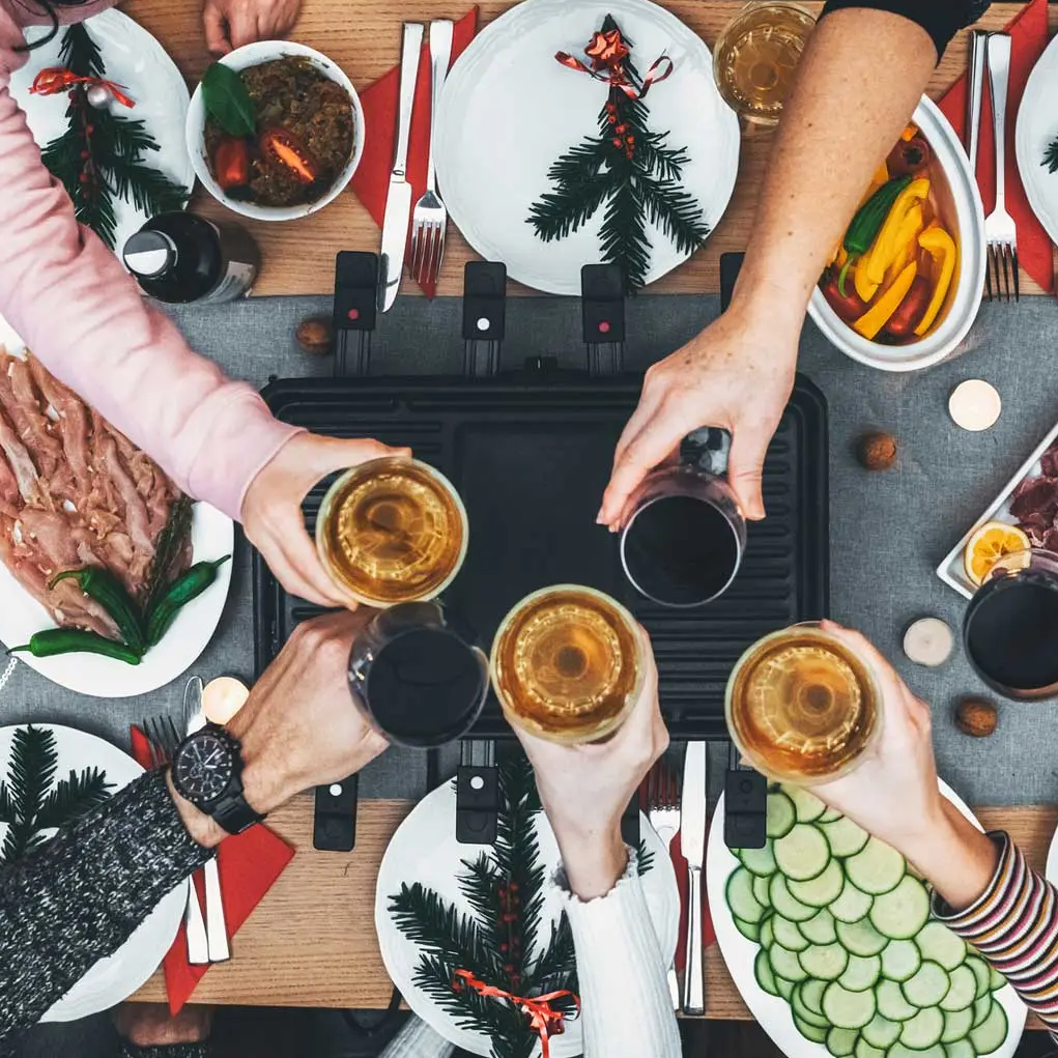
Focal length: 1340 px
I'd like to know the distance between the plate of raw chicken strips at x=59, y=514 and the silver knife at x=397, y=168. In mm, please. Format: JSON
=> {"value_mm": 387}
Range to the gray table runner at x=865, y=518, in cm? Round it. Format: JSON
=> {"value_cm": 108}
